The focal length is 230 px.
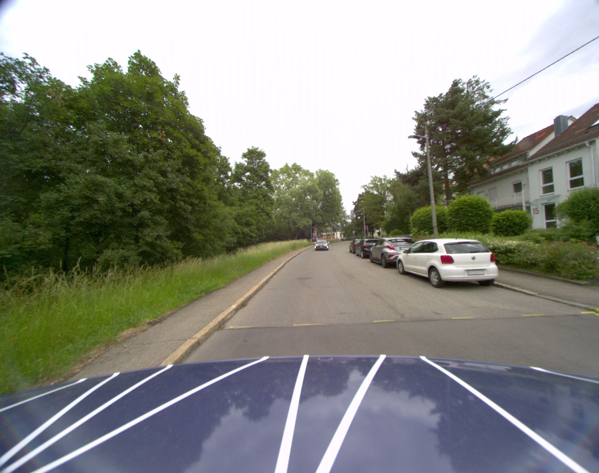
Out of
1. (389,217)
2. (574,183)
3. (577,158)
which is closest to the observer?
(574,183)

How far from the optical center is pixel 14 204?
21.2 ft

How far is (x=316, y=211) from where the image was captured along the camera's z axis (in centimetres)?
5082

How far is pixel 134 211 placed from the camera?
8116mm

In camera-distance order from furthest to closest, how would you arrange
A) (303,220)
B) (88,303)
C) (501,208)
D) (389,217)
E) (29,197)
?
1. (303,220)
2. (389,217)
3. (501,208)
4. (29,197)
5. (88,303)

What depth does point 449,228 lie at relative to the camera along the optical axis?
20.4 ft

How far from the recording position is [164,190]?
896cm

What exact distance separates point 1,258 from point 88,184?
258 centimetres

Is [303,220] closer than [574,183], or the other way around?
[574,183]

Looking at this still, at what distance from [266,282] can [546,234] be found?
903 cm

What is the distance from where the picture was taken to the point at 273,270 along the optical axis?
1222 cm

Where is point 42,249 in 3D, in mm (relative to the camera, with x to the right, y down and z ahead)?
(-7123, 359, 6560)

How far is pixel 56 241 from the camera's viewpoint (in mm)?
6854

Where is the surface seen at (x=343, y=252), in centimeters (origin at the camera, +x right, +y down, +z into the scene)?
(259, 92, 1304)

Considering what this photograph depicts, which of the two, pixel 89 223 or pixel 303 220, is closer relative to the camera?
pixel 89 223

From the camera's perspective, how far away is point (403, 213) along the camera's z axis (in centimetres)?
3412

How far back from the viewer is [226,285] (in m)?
9.11

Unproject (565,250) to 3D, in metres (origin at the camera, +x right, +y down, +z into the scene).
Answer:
(7.42, 0.38, 6.07)

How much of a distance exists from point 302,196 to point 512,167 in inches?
1309

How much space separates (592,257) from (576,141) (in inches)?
810

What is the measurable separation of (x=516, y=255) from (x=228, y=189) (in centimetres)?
2384

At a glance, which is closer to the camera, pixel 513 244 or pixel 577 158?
pixel 513 244

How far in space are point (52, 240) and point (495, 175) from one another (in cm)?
3304
